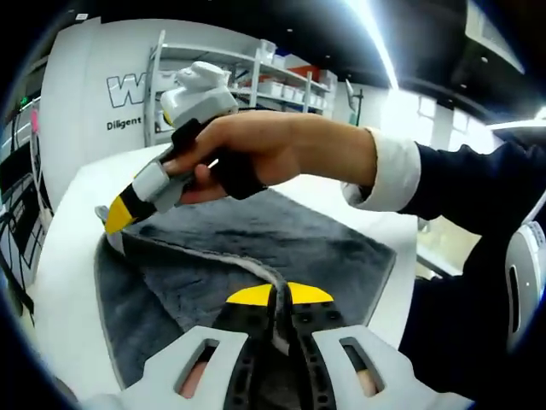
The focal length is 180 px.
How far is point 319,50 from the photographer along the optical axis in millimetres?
2956

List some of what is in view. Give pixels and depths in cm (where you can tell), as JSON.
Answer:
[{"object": "white table", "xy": [64, 282]}, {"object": "dark sleeve", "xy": [478, 256]}, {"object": "grey towel", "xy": [281, 240], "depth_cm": 24.2}]

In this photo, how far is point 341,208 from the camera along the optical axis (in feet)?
1.16

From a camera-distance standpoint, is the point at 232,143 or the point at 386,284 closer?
the point at 232,143

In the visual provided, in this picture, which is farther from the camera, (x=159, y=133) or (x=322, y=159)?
(x=159, y=133)

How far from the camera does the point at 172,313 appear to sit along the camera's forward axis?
12.1 centimetres

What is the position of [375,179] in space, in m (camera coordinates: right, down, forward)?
(0.099, -0.024, 0.160)

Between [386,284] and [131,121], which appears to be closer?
[386,284]

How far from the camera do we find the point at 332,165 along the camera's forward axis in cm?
16.2

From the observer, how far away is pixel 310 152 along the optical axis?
15.4cm

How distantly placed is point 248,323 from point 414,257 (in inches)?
11.60

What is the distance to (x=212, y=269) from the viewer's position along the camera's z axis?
0.575ft

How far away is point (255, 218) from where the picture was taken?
284mm

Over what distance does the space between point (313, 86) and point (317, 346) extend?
4696 mm

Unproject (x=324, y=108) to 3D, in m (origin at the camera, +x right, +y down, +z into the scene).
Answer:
(1.214, -2.418, 3.988)

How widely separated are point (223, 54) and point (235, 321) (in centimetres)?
272.5

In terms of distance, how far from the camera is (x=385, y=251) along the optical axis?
225 millimetres

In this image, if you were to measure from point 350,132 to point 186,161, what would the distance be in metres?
0.15
